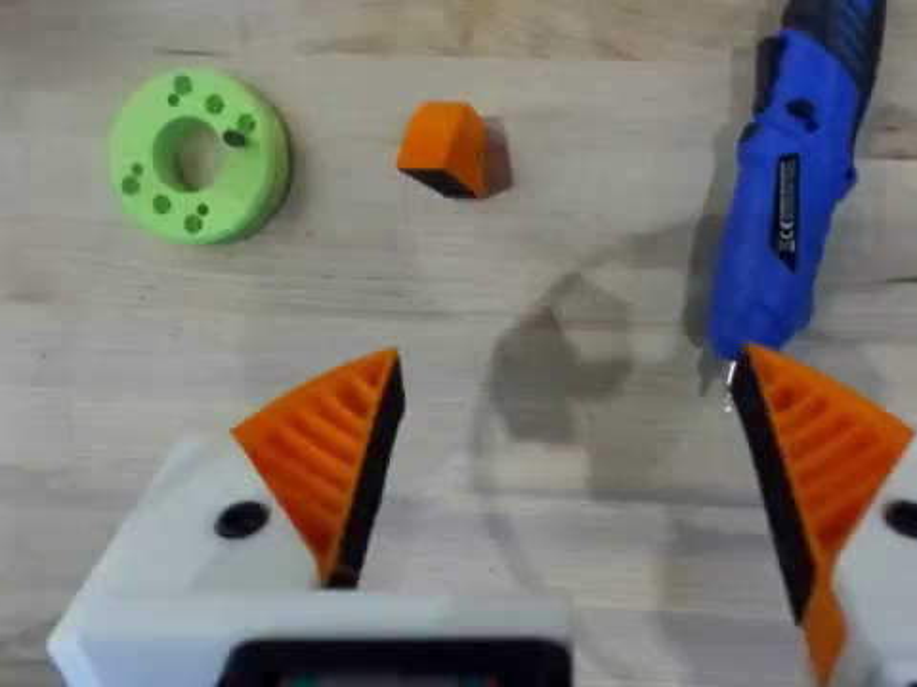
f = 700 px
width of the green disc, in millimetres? Looks like 89 mm.
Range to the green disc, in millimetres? 349 mm or so.
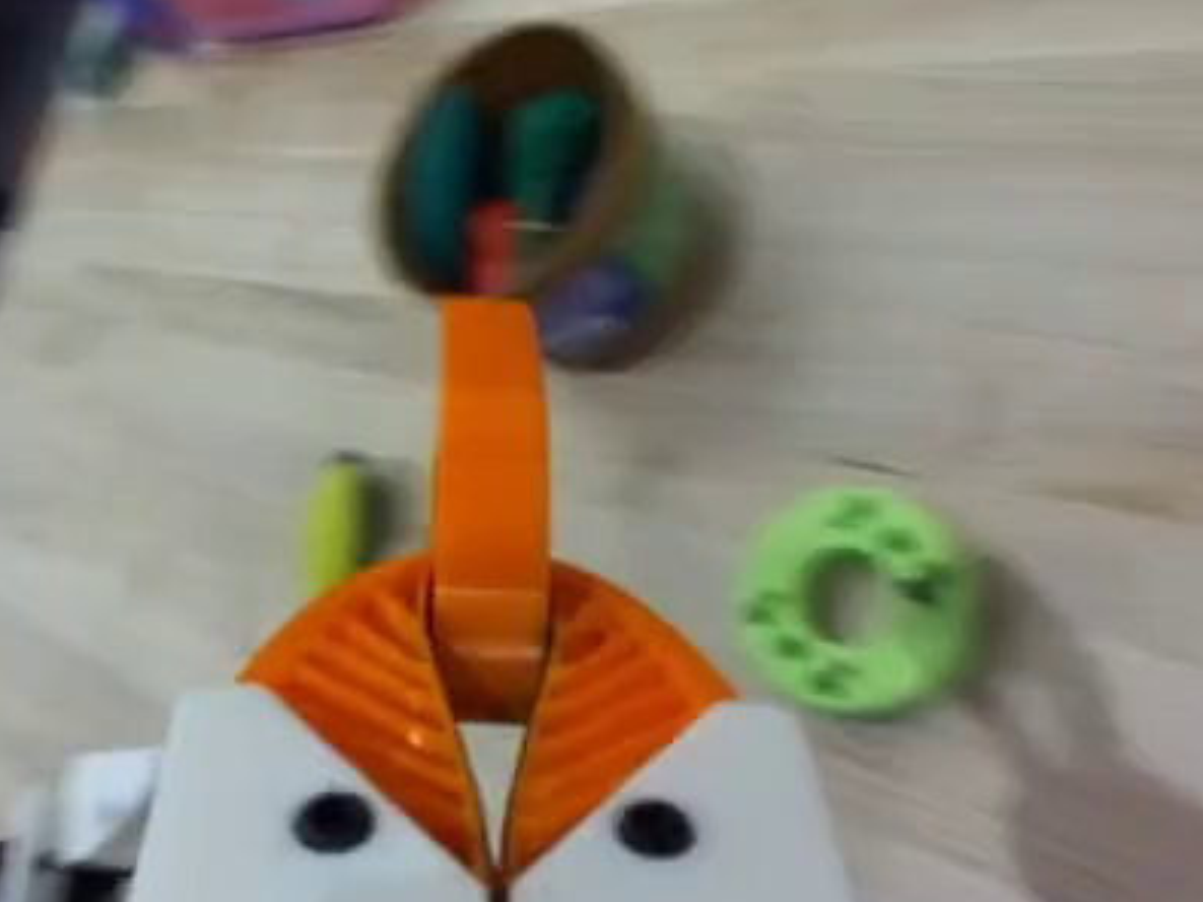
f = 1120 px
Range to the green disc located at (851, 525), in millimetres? 434 mm or so.
